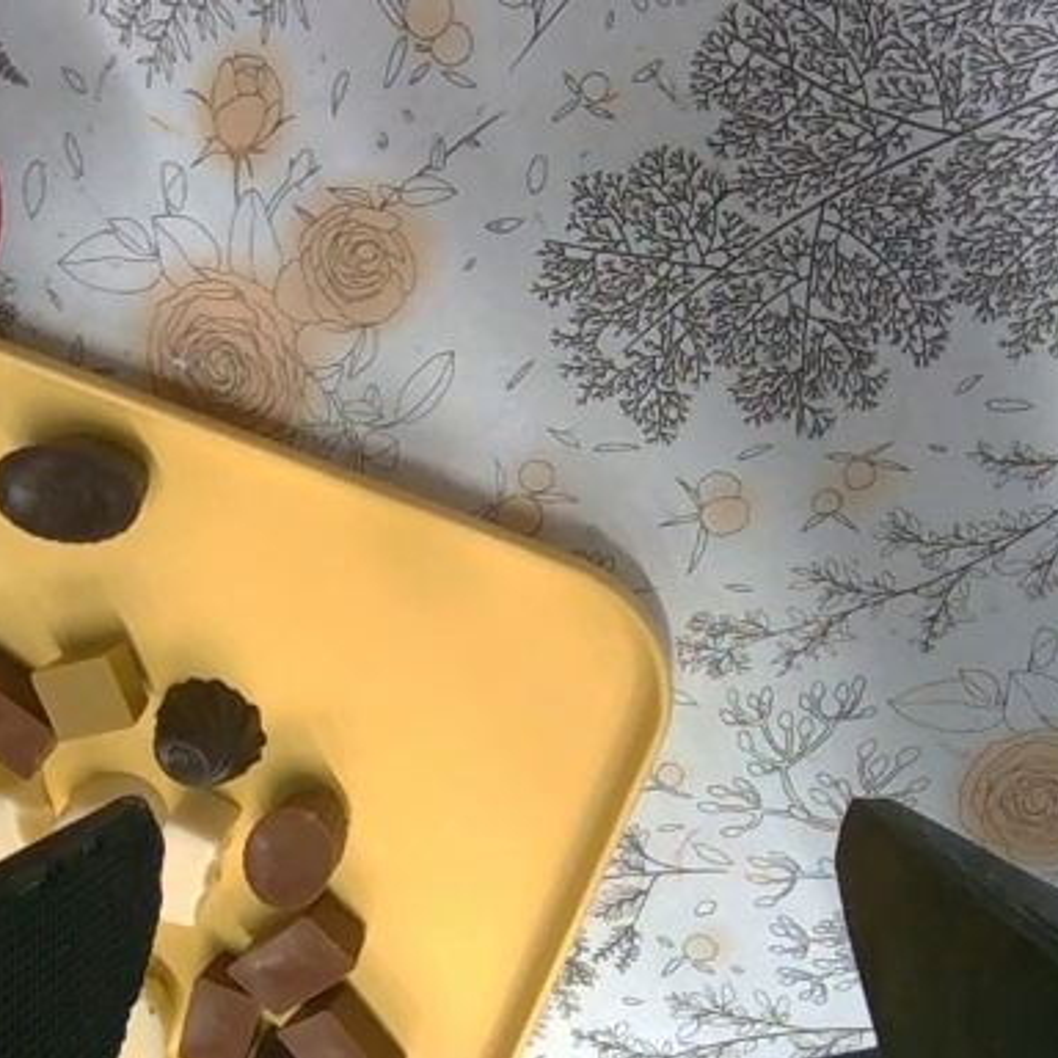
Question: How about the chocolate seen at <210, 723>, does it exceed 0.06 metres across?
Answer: Nope

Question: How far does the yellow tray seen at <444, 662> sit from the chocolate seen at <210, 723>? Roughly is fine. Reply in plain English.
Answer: The chocolate seen at <210, 723> and the yellow tray seen at <444, 662> sit about 0.06 metres from each other.

